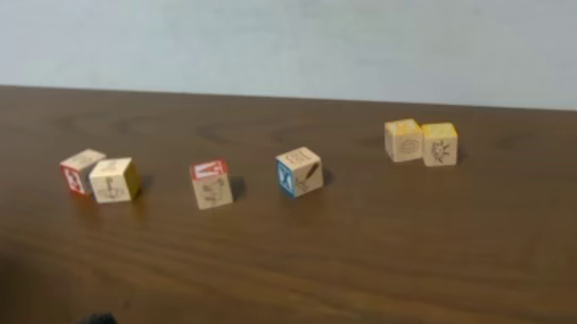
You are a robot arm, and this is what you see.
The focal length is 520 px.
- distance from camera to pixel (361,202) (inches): 17.2
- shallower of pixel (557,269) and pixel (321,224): pixel (557,269)
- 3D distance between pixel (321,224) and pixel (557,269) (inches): 7.1
